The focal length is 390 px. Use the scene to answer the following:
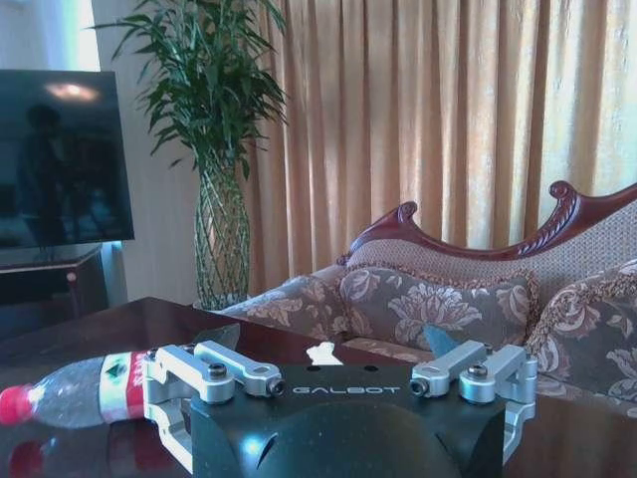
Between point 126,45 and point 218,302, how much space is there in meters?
1.686

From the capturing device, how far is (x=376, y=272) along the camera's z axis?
1499 mm

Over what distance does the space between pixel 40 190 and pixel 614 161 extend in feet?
9.110

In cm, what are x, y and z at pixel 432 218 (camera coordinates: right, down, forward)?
(65.3, -12.9, 215.3)

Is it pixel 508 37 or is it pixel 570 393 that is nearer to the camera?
pixel 570 393

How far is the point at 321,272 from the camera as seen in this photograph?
69.12 inches

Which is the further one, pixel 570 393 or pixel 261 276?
pixel 261 276

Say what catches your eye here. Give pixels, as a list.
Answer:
- tissue [323,353]
- bottle [70,391]

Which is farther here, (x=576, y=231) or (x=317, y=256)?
(x=317, y=256)

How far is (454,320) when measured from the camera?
1.316m

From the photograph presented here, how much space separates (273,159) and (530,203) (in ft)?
5.278

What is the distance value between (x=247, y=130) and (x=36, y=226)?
49.37 inches

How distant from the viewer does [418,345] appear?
136.4 cm

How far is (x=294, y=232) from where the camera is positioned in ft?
8.758

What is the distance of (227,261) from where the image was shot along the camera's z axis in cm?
213.1

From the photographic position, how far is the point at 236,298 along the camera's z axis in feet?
7.103

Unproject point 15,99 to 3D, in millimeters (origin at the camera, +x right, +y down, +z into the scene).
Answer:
(-1532, -733, 1979)

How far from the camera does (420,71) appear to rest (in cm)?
205.8
